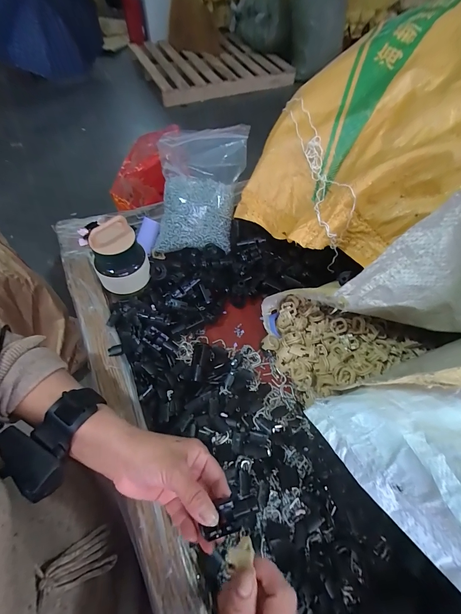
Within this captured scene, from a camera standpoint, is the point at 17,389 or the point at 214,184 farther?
the point at 214,184

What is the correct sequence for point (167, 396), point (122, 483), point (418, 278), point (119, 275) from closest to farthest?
point (122, 483)
point (418, 278)
point (167, 396)
point (119, 275)

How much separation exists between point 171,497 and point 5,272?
0.747 metres

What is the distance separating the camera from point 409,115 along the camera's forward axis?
38.2cm

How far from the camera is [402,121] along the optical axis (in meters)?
0.387

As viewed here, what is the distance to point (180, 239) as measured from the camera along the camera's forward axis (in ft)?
1.514

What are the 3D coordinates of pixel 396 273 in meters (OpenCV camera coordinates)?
(0.174, -0.035, 0.293)

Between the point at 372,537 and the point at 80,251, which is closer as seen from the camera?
the point at 372,537

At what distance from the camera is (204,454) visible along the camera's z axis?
0.279m

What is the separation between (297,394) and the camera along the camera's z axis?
1.310 ft

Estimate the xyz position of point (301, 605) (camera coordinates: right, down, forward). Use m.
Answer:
(0.068, 0.288, 0.269)

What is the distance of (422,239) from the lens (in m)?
0.272

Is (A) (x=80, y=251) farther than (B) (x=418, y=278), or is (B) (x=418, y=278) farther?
(A) (x=80, y=251)

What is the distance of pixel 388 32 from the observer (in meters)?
0.413

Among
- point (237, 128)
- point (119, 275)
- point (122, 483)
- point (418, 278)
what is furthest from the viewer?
point (237, 128)

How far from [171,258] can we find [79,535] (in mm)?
391

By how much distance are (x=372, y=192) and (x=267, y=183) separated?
6.21 inches

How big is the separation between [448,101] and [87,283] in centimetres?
56.2

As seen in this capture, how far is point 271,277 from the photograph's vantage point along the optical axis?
1.565 feet

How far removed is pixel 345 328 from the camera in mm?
411

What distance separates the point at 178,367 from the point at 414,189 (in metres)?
0.394

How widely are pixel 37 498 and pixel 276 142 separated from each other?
1.713 ft

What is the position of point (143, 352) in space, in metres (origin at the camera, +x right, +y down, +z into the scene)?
(-0.124, 0.065, 0.395)
